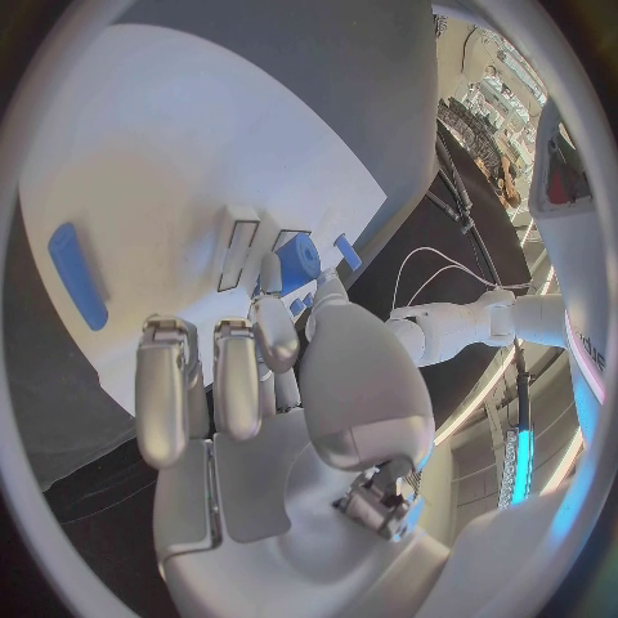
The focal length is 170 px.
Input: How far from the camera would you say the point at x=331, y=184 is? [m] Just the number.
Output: 0.144
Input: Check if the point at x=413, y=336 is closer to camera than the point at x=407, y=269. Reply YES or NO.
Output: YES
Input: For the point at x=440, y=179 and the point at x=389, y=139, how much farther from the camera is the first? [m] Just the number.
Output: 0.348
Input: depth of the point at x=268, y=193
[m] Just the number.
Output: 0.107
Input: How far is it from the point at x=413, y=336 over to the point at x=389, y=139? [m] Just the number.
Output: 0.277
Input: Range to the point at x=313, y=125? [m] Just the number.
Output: 0.087
